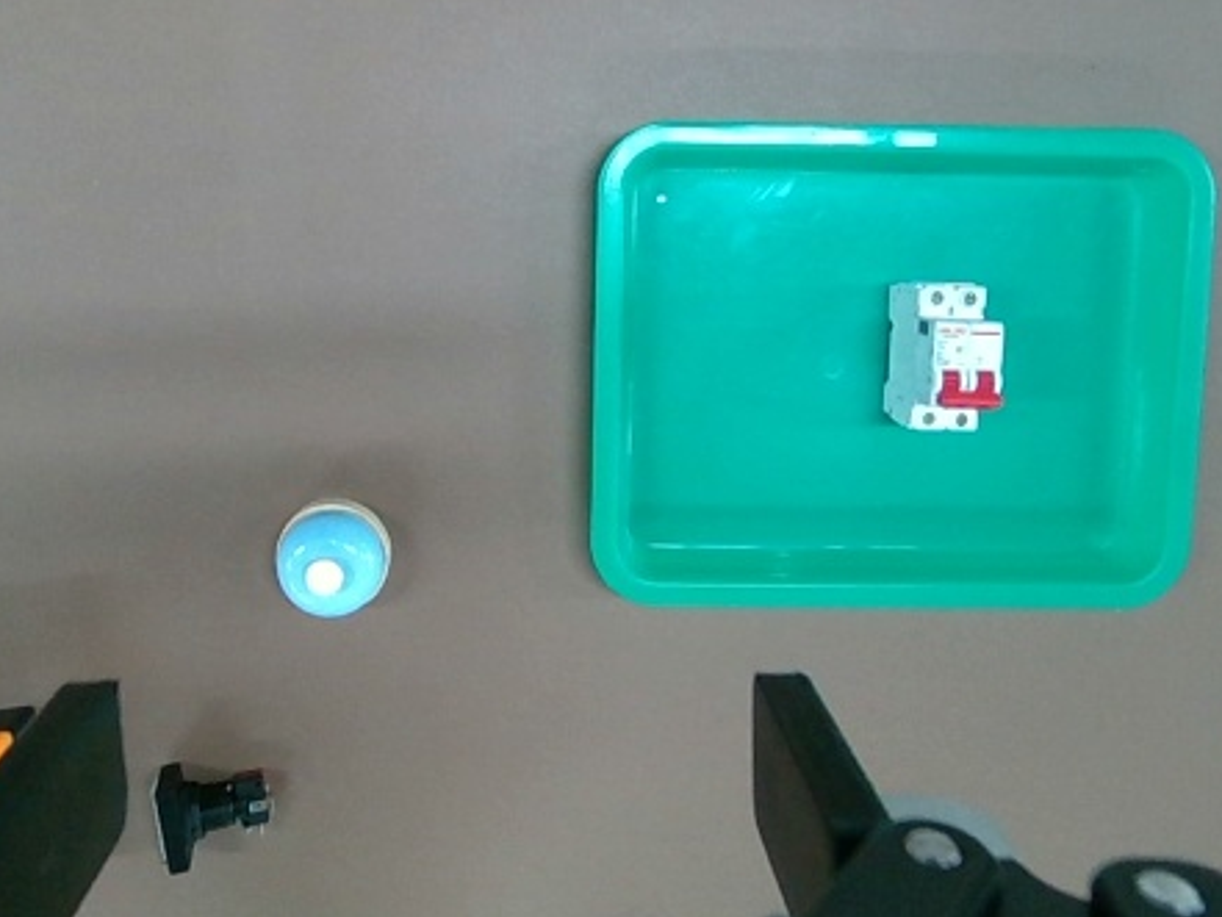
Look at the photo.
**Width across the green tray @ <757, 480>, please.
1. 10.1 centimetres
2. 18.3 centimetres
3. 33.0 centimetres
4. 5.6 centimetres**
3

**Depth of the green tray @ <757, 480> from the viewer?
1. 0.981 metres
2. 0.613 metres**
2

